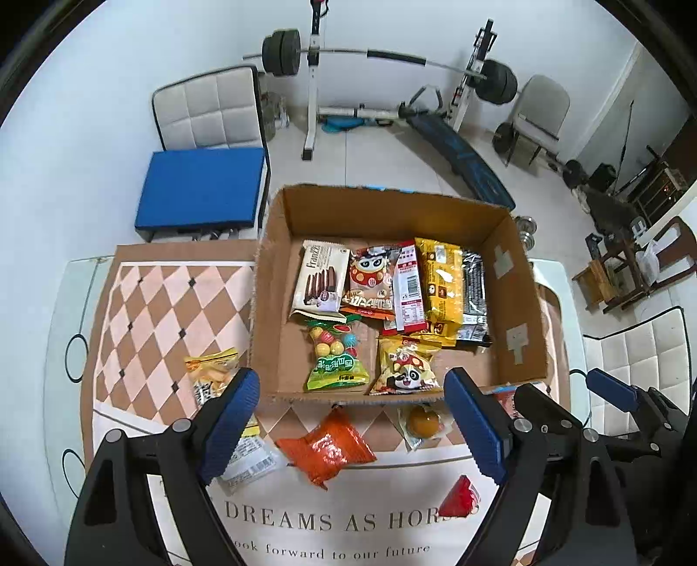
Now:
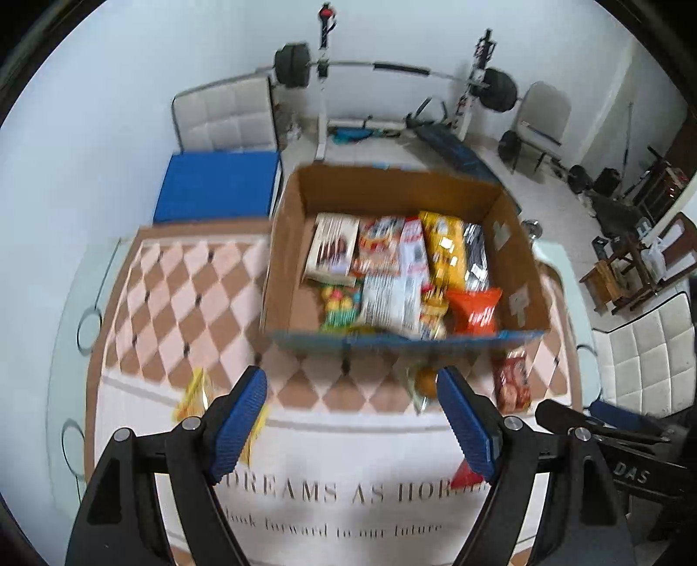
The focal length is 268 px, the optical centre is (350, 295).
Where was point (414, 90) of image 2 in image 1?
[408, 78]
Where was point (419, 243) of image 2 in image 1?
[414, 272]
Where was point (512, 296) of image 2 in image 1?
[510, 332]
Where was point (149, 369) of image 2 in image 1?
[140, 405]
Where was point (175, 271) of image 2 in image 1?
[157, 298]
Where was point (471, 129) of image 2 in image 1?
[466, 120]
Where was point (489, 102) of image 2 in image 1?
[487, 96]
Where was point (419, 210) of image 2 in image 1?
[416, 236]
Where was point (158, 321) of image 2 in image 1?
[143, 353]
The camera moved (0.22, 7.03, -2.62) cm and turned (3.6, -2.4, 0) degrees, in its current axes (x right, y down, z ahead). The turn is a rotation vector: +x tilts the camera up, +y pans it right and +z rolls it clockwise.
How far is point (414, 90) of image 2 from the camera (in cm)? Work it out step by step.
In image 1: (408, 78)
Lens distortion: too large to triangulate
Depth by eye ≈ 147.4 cm
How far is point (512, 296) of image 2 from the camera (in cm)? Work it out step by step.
In image 1: (510, 332)
Lens distortion: too large to triangulate
Depth by eye ≈ 34.5 cm
